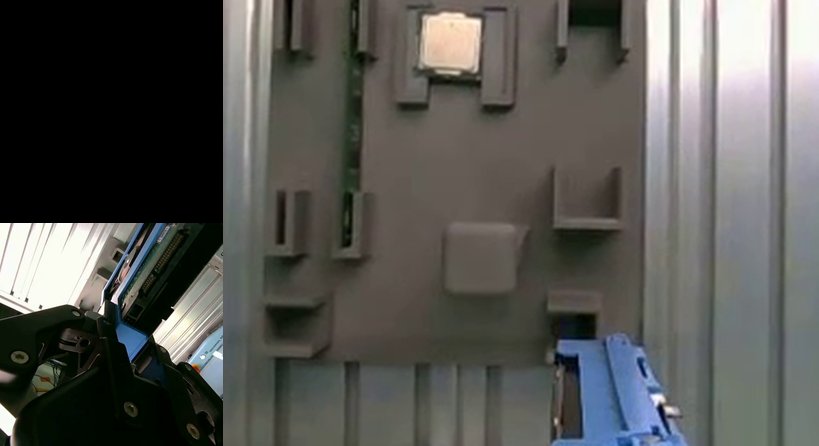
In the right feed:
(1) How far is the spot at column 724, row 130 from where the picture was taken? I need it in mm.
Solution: Maybe 478 millimeters.
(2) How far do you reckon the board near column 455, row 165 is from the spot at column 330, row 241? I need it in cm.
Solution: Best guess: 8.0 centimeters.
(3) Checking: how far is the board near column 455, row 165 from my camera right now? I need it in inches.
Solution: Close to 18.7 inches.
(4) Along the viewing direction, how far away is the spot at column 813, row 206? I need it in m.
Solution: 0.478 meters.
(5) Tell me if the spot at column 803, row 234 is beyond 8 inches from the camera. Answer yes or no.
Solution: yes
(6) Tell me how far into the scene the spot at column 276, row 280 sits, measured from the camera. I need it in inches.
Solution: Its depth is about 18.8 inches.
